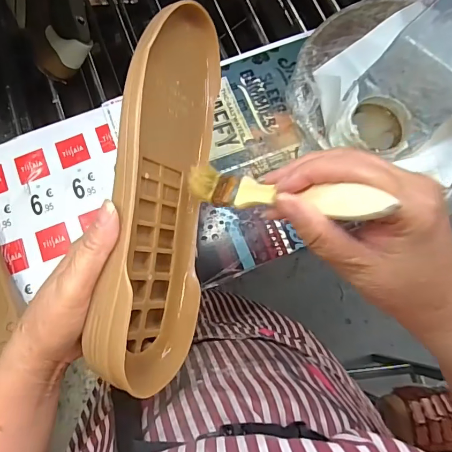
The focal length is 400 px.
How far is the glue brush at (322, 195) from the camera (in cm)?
25.2
